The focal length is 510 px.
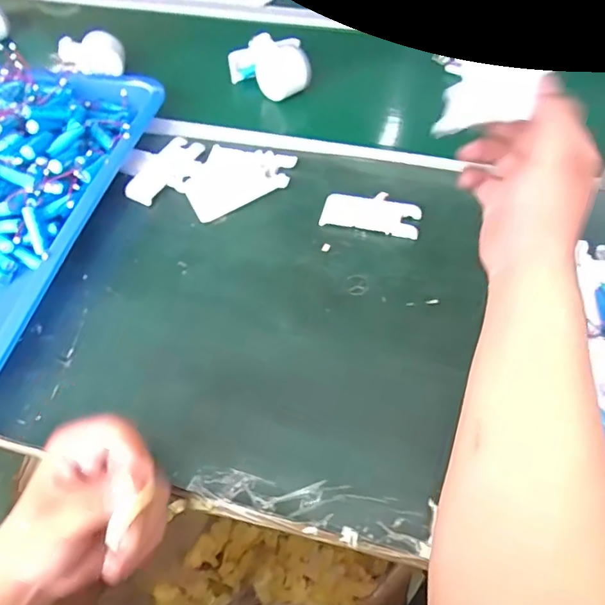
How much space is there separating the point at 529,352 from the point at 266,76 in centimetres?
52.3

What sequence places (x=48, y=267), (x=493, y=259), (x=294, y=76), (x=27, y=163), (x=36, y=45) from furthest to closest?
(x=36, y=45)
(x=294, y=76)
(x=27, y=163)
(x=48, y=267)
(x=493, y=259)

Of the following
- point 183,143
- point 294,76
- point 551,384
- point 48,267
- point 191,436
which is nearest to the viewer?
point 551,384

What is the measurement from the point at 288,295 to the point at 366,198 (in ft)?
0.498

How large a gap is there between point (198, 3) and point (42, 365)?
0.748 metres

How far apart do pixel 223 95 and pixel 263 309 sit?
1.410 feet

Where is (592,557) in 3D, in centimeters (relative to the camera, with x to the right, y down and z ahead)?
(15.8, 13.9, 27.5)

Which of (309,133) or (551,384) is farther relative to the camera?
(309,133)

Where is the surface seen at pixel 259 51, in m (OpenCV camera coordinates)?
(-0.058, -0.338, 0.680)

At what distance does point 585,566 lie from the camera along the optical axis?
0.895ft

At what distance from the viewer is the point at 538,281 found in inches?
13.12

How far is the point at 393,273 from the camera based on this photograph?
505 millimetres

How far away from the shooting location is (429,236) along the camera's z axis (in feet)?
1.727

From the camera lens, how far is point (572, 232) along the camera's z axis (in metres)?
0.340

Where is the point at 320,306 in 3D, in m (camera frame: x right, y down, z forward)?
(0.018, 0.004, 0.487)

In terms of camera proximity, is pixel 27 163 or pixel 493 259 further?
pixel 27 163

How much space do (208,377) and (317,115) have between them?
1.360 feet

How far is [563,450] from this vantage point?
0.303m

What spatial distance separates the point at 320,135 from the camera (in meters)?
0.694

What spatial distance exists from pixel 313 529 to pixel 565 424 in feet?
0.618

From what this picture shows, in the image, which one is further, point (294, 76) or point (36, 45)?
point (36, 45)

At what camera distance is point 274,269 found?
1.684 ft

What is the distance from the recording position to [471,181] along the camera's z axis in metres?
0.400
